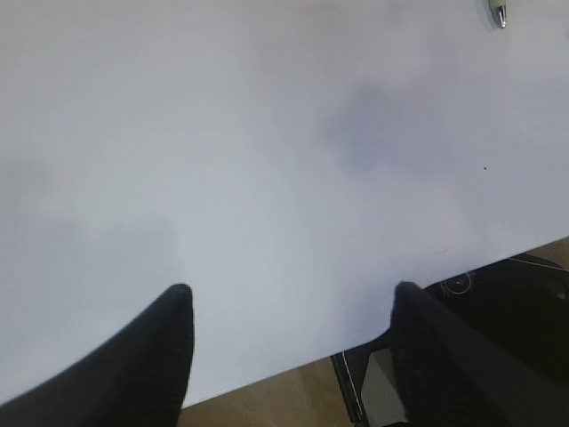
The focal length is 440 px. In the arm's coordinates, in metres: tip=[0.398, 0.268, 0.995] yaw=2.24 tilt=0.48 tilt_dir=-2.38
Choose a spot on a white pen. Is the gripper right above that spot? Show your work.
White pen: pixel (499, 18)
Spot straight below the gripper: (301, 270)
Gap right in the picture ≈ 0.156 m
Gap up in the picture ≈ 0.200 m
Picture right, in the arm's axes = (cos(yaw), sin(yaw)) = (cos(2.24), sin(2.24)) = (-0.620, 0.784)
Picture up, in the arm's axes = (-sin(yaw), cos(yaw)) = (-0.784, -0.620)
Move = gap right × picture right + gap up × picture up = 0.156 × (-0.620, 0.784) + 0.200 × (-0.784, -0.620) = (-0.254, -0.002) m
Goal = tip + move = (0.398, 0.268) + (-0.254, -0.002) = (0.144, 0.266) m
Length of the move = √((-0.254)² + (-0.002)²) = 0.254 m
Lined up (within 0.02 m)? 0.254 ≥ 0.02, so no
